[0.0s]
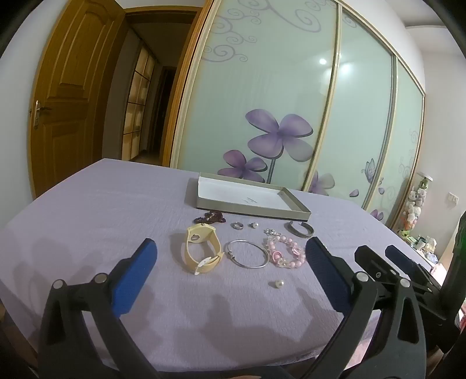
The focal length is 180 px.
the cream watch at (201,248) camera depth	27 centimeters
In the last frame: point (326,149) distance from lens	105 centimeters
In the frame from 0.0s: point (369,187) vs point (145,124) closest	point (369,187)
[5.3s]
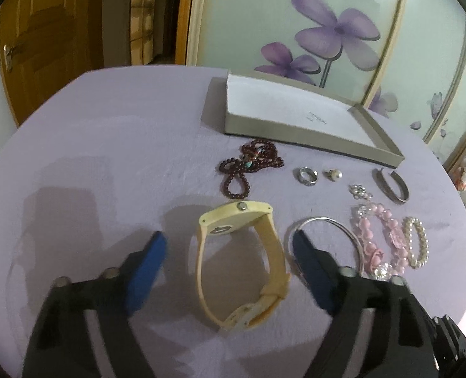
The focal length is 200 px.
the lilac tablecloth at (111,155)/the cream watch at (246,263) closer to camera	the cream watch
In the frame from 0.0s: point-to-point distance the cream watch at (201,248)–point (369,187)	165 centimeters
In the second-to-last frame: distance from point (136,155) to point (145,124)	68 centimeters
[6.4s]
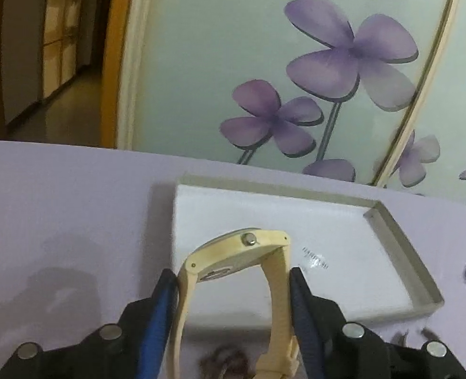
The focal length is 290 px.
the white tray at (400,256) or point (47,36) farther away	point (47,36)
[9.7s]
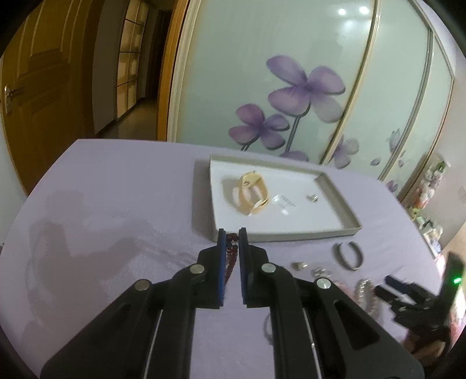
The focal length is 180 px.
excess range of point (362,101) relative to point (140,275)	53 centimeters
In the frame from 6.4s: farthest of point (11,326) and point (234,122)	point (234,122)
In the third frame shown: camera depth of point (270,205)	36 centimeters
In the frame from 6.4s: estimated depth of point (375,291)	28 centimeters
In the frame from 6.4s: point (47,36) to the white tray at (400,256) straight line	277 centimeters
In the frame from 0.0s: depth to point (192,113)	84 centimeters
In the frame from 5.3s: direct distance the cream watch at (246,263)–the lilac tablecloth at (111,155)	16 centimeters
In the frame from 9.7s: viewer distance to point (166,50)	46 centimeters
